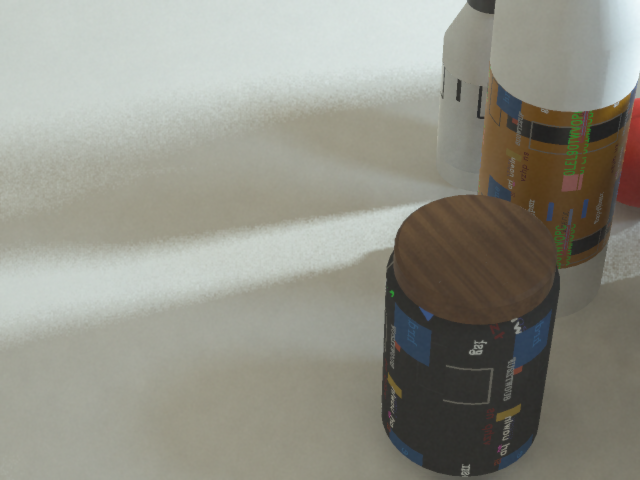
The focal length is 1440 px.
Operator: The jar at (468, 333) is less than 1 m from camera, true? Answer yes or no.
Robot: Yes.
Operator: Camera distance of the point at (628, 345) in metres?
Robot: 0.80 m.
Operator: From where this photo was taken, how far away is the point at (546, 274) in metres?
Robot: 0.66 m.
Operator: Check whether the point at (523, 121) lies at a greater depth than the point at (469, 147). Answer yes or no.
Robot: No.
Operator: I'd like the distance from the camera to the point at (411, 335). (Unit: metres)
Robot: 0.68 m.
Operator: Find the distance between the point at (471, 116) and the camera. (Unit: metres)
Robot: 0.86 m.
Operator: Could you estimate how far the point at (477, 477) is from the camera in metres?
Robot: 0.74 m.
